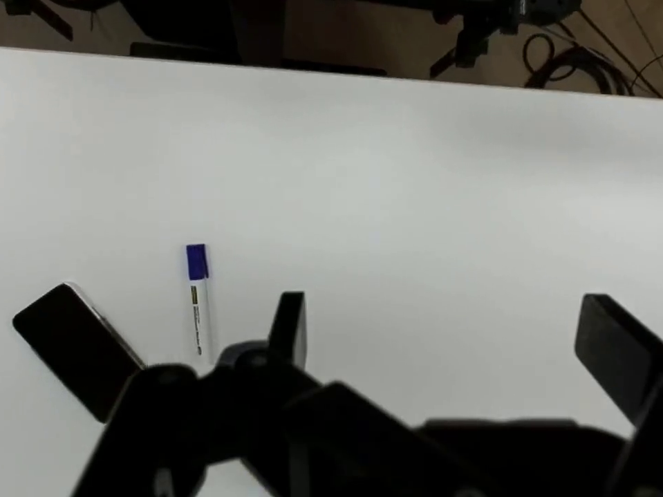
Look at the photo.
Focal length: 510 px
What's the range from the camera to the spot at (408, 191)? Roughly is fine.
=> 0.57 metres.
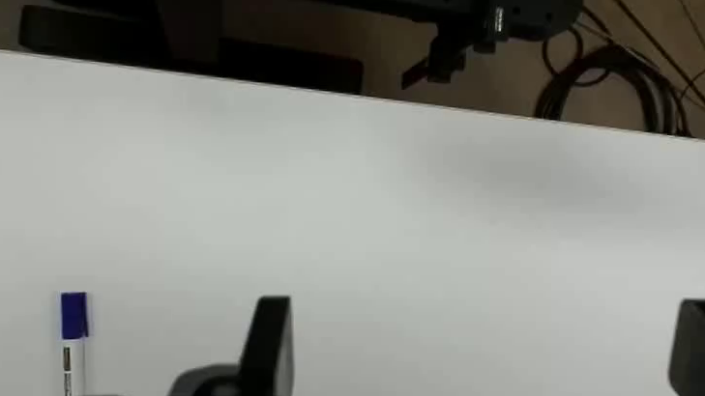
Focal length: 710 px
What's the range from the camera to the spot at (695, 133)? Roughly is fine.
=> 1.51 metres.
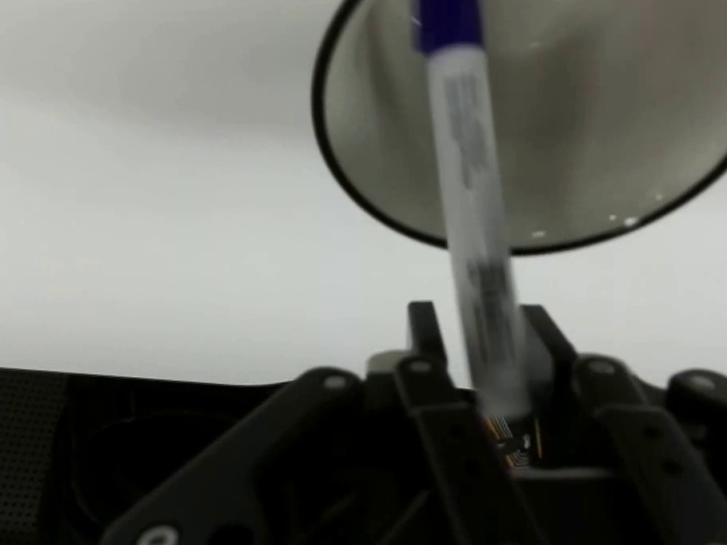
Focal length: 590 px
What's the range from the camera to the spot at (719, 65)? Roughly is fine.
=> 0.13 metres.
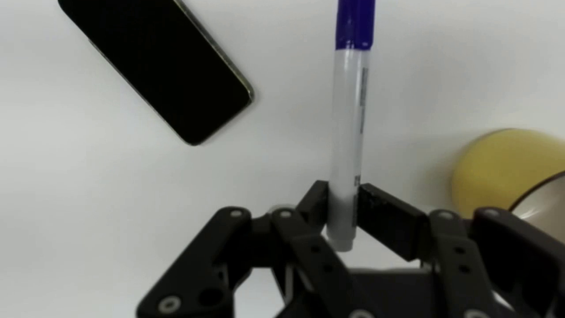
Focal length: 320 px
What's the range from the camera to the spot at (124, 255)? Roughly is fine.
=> 0.33 metres.
